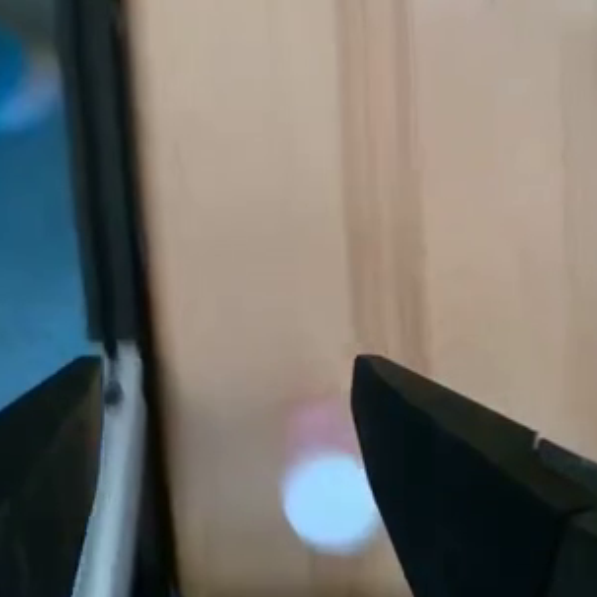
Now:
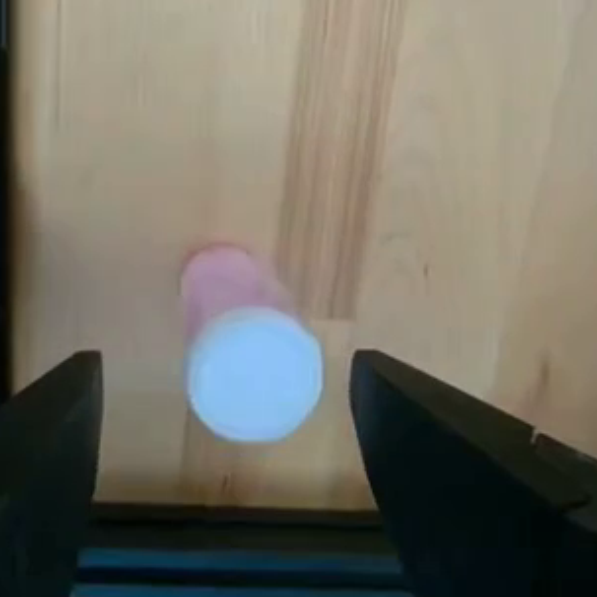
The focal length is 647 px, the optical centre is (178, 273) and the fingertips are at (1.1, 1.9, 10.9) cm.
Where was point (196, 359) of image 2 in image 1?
[289, 491]
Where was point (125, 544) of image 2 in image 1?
out of view
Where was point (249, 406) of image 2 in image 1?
[335, 517]
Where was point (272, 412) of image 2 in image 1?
[349, 527]
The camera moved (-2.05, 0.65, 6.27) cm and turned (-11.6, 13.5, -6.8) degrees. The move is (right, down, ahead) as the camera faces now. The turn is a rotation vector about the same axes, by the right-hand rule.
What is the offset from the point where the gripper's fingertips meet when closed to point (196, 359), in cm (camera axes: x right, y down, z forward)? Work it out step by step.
Same point in image 1: (289, 491)
Lens distortion: small
Without the rotation = (289, 491) rotated by (11.6, -13.5, 6.8) degrees = (116, 353)
Disparity in x = 116 - 196 = -80 px
Pixels from centre = 116 - 178 = -62 px
Depth = (focal length × move right - pixels from centre × move ahead) / disparity = (647 × (-2.05) - (-62) × 6.27) / (-80) = (-1326.35 - (-388.74)) / (-80) = -937.61 / (-80) = 11.7 cm
Right of the camera = (x - centre x) × depth / focal length = (196 - 178) × 11.7 / 647 = 0.3 cm
Down from the camera = (y - centre y) × depth / focal length = (359 - 273) × 11.7 / 647 = 1.6 cm
Offset = (right, down, depth) - fingertips = (0.3, 1.6, 11.7) - (1.1, 1.9, 10.9) = (-0.8, -0.3, 0.8) cm
Between the fingers? maybe
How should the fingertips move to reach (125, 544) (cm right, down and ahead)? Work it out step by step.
Same point in image 1: out of view, so can't triangulate
Depth by eye ≈ 18.6 cm
Right of the camera = (x - centre x) × depth / focal length = (125 - 178) × 18.6 / 647 = -1.5 cm
Down from the camera = (y - centre y) × depth / focal length = (544 - 273) × 18.6 / 647 = 7.8 cm
Offset = (right, down, depth) - fingertips = (-1.5, 7.8, 18.6) - (1.1, 1.9, 10.9) = (-2.6, 5.9, 7.7) cm
Between the fingers? no
